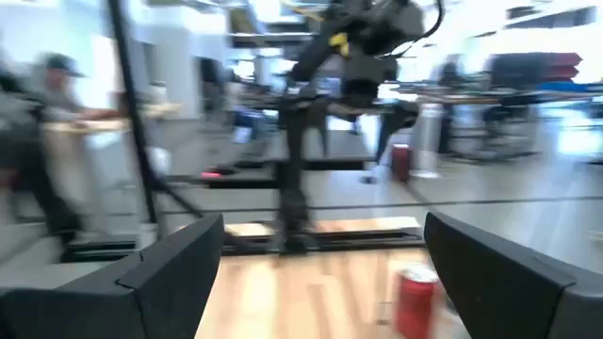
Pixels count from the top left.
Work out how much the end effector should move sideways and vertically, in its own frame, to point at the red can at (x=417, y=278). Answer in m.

0.17 to the right and 0.27 down

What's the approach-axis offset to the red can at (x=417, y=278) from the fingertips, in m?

0.29

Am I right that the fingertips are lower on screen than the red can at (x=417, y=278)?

no

